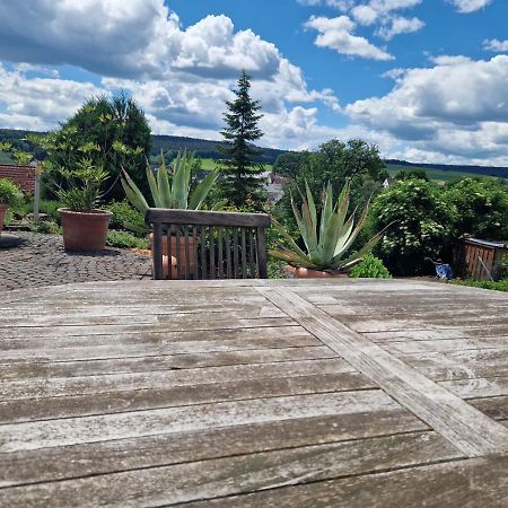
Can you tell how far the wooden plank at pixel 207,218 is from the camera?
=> Roughly 434 cm.
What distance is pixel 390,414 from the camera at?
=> Its depth is about 305 cm.
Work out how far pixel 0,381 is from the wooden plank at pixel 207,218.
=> Best guess: 158 cm.
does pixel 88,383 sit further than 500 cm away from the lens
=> no
